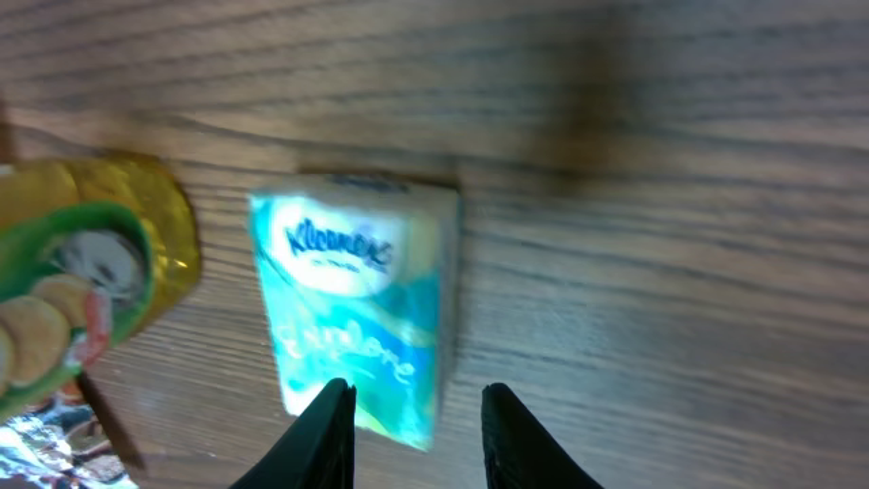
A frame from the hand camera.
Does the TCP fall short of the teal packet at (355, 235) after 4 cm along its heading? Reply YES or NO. NO.
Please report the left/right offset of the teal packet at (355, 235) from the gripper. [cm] 1.8 cm left, more or less.
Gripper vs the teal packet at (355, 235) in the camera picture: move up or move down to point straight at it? Head up to aim at the teal packet at (355, 235).
